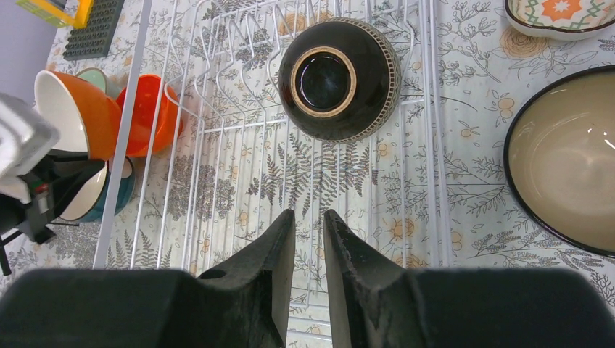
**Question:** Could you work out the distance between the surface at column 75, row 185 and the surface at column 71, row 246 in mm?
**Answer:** 248 mm

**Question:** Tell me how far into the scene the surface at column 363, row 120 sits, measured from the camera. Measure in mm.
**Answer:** 258 mm

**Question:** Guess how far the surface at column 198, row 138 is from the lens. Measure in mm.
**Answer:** 429 mm

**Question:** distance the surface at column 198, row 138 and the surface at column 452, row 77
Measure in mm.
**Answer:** 322 mm

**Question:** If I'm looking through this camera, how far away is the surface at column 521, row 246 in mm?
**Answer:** 255 mm

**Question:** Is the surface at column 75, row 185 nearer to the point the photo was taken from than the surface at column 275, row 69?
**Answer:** Yep

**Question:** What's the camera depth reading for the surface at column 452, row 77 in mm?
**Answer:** 308 mm

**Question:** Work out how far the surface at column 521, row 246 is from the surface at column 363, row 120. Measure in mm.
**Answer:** 166 mm

